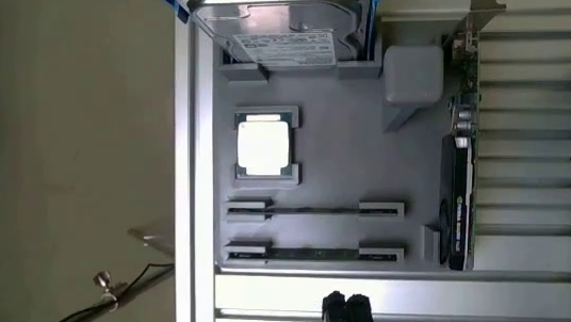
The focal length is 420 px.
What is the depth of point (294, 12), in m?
0.223
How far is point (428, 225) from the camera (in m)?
0.339
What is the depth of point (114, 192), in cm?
128.0
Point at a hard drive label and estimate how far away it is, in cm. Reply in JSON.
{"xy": [284, 49], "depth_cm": 28.7}
